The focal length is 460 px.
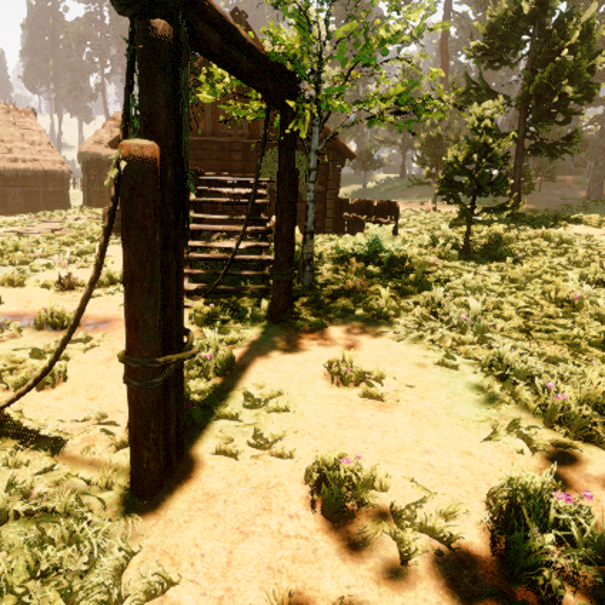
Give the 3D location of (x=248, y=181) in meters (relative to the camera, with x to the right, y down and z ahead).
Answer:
(-1.26, -2.73, 10.21)

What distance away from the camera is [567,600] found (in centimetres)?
264

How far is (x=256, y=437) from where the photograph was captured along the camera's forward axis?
13.0 feet

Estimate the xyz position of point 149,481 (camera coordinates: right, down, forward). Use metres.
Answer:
(-1.12, 1.29, 3.21)

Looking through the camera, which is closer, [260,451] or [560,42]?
[260,451]

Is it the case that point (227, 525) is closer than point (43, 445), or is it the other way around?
point (227, 525)

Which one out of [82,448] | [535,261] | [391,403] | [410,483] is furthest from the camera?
[535,261]

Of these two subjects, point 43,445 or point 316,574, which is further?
point 43,445

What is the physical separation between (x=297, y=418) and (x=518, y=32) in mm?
15862

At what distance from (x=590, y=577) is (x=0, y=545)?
3504mm

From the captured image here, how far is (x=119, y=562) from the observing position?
2.66 m

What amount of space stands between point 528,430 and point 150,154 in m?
3.67

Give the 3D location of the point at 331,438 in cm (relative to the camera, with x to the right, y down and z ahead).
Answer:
(22, 115, 393)

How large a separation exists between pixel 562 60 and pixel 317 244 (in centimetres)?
938

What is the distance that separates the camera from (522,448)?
385 cm

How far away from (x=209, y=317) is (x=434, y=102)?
5.28 m

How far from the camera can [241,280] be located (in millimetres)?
8644

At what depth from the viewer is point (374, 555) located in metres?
2.83

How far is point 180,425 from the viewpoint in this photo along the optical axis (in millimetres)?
3619

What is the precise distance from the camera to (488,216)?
21.0m

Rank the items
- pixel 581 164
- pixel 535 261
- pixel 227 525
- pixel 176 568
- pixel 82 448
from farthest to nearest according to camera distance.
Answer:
pixel 581 164, pixel 535 261, pixel 82 448, pixel 227 525, pixel 176 568

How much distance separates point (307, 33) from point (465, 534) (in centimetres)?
624

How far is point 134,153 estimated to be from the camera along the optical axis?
263 cm
